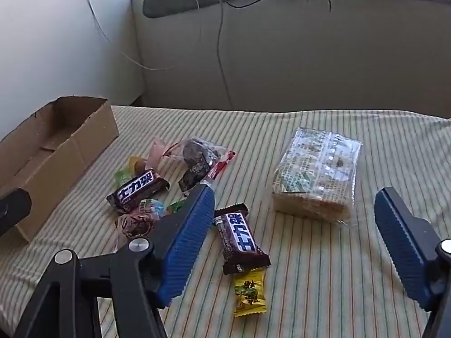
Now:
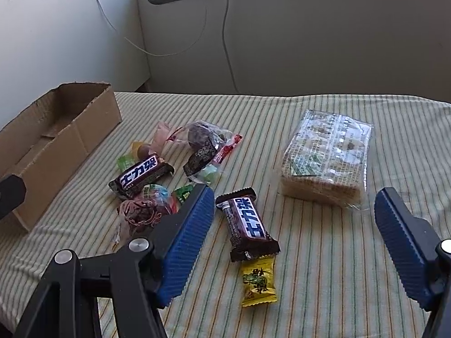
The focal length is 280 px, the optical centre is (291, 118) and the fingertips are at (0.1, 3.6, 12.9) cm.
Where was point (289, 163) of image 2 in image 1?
[279, 180]
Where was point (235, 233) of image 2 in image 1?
[228, 247]
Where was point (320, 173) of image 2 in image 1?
[310, 190]
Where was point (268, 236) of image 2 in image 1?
[259, 250]
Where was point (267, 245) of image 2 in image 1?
[257, 258]
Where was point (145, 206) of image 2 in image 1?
[142, 220]
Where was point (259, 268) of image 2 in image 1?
[250, 280]
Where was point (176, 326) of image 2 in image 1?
[172, 335]
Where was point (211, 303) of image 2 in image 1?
[205, 313]
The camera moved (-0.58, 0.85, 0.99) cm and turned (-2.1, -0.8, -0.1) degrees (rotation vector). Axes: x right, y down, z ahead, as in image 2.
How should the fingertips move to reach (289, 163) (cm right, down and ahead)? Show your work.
Same point in image 1: (279, 180)
Lens distortion: small
With the camera's turn undone = (279, 180) rotated by (2.1, 0.8, 0.1) degrees = (283, 169)
Parallax in x = 283 - 289 = -6 px, too small to triangulate
Depth by eye ~ 26.2 cm
Right of the camera = (x - centre x) * depth / focal length = (289 - 291) * 26.2 / 280 = -0.2 cm
Down from the camera = (y - centre y) * depth / focal length = (163 - 118) * 26.2 / 280 = 4.2 cm
From the fingertips = (right, down, depth) - fingertips = (-0.2, 4.2, 26.2) - (0.1, 3.6, 12.9) = (-0.3, 0.6, 13.3) cm
Would the fingertips close on that exact spot? no
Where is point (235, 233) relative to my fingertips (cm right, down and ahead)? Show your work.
Same point in image 1: (228, 247)
Lens distortion: too large to triangulate
Depth by eye ~ 21.4 cm
Right of the camera ~ -4.6 cm
Down from the camera ~ 9.5 cm
From the fingertips = (right, down, depth) - fingertips = (-4.6, 9.5, 21.4) - (0.1, 3.6, 12.9) = (-4.7, 5.9, 8.5) cm
Would the fingertips close on that exact spot? no
